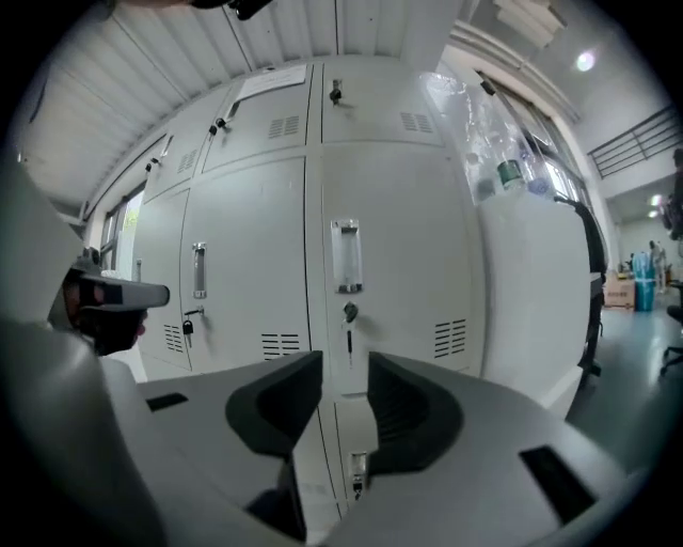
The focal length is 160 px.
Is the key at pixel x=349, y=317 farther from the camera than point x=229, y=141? no
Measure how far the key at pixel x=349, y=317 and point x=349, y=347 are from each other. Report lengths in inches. approximately 1.6 inches
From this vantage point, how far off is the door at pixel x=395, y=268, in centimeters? approximately 23.9 centimeters
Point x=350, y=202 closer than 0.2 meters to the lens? no
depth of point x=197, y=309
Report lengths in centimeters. approximately 24.9 centimeters
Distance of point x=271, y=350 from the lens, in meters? approximately 0.244 meters
